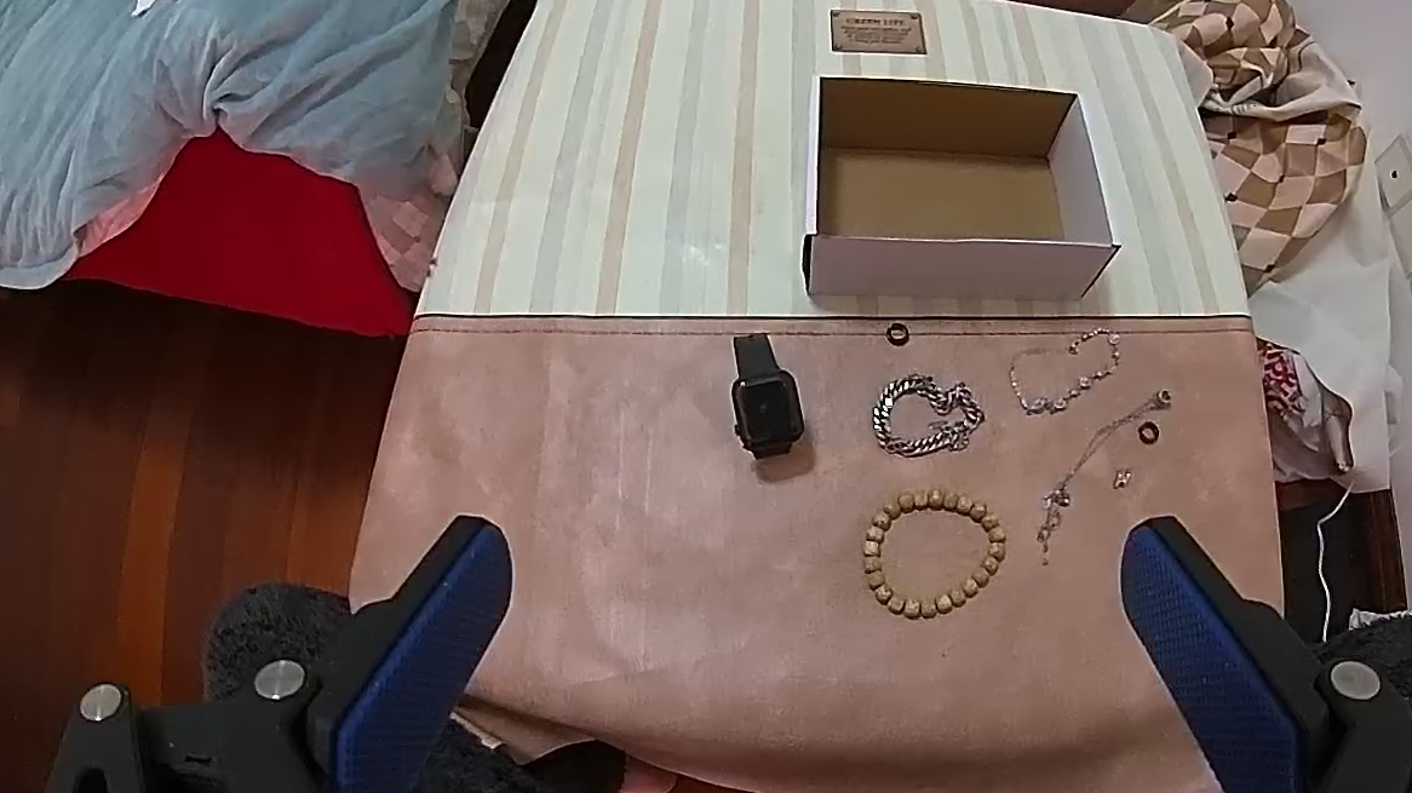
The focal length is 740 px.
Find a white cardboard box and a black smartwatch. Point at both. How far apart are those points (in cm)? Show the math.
White cardboard box: pixel (937, 190), depth ≈ 49.9 cm
Black smartwatch: pixel (769, 420), depth ≈ 38.1 cm
Offset across the image ≈ 17.5 cm
Depth offset = 49.9 - 38.1 = 11.8 cm
Straight-line distance = sqrt(offset across the image^2 + depth offset^2) = sqrt(17.5^2 + 11.8^2) = 21.1 cm
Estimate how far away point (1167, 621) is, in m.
0.094
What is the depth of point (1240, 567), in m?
0.386
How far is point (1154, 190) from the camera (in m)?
0.510
